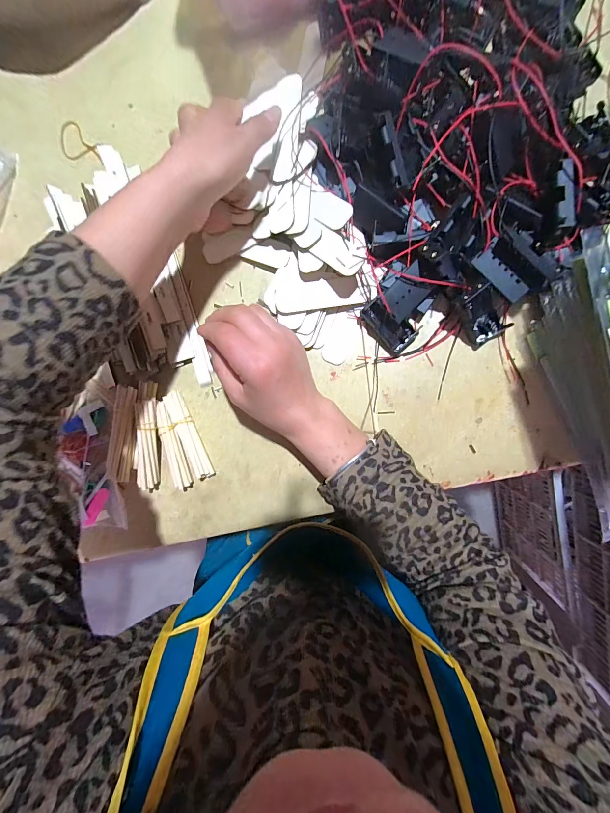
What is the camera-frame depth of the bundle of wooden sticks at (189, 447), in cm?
37.1
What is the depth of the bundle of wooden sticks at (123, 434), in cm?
35.9
